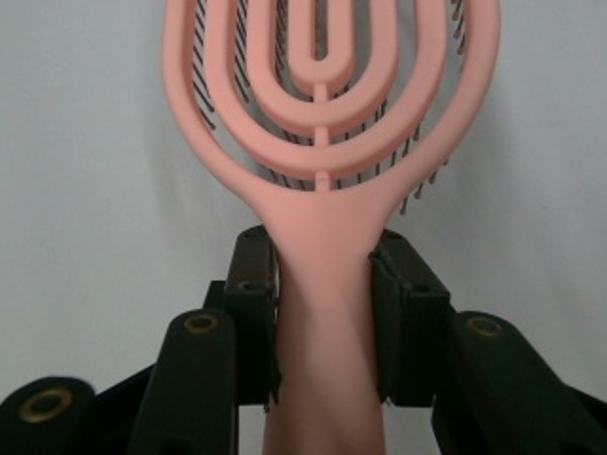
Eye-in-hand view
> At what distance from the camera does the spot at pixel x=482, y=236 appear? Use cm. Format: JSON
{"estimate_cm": 13.3}
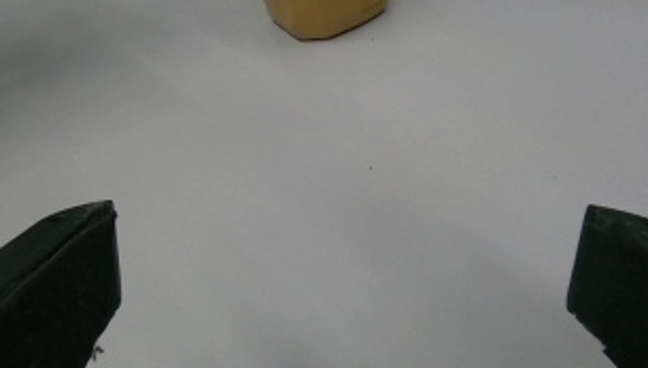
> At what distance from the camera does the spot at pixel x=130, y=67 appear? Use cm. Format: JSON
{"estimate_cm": 31.2}
